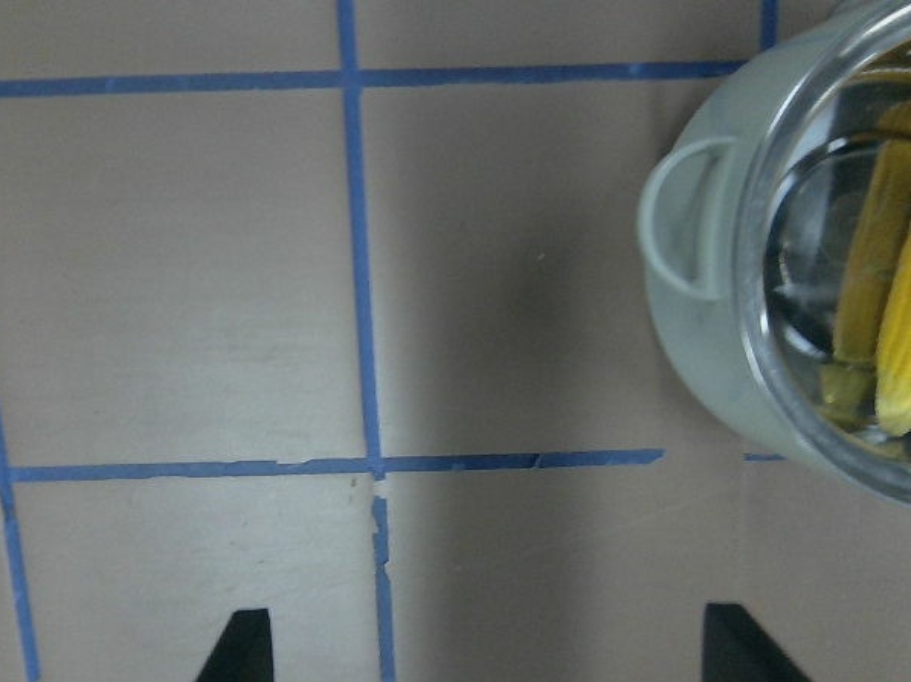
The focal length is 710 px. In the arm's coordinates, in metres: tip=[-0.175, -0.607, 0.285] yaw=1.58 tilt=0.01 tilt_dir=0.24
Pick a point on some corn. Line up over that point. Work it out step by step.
Corn: at (882, 225)
Spot straight below the gripper: (448, 403)
Gap right in the image ≈ 0.237 m
Gap up in the image ≈ 0.102 m
Image right, in the arm's axes = (cos(yaw), sin(yaw)) = (cos(1.58), sin(1.58)) = (-0.009, 1.000)
Image up, in the arm's axes = (-sin(yaw), cos(yaw)) = (-1.000, -0.009)
Move = gap right · image right + gap up · image up = 0.237 · (-0.009, 1.000) + 0.102 · (-1.000, -0.009) = (-0.104, 0.236) m
Goal = tip + move = (-0.175, -0.607) + (-0.104, 0.236) = (-0.279, -0.371) m
Length of the move = √((-0.104)² + 0.236²) = 0.258 m
Lined up before the move (within 0.02 m)? 0.258 ≥ 0.02, so no
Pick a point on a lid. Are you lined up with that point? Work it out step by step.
Lid: at (824, 214)
Spot straight below the gripper: (448, 403)
Gap right in the image ≈ 0.206 m
Gap up in the image ≈ 0.108 m
Image right, in the arm's axes = (cos(yaw), sin(yaw)) = (cos(1.58), sin(1.58)) = (-0.009, 1.000)
Image up, in the arm's axes = (-sin(yaw), cos(yaw)) = (-1.000, -0.009)
Move = gap right · image right + gap up · image up = 0.206 · (-0.009, 1.000) + 0.108 · (-1.000, -0.009) = (-0.110, 0.205) m
Goal = tip + move = (-0.175, -0.607) + (-0.110, 0.205) = (-0.285, -0.402) m
Length of the move = √((-0.110)² + 0.205²) = 0.233 m
Lined up (within 0.02 m)? 0.233 ≥ 0.02, so no
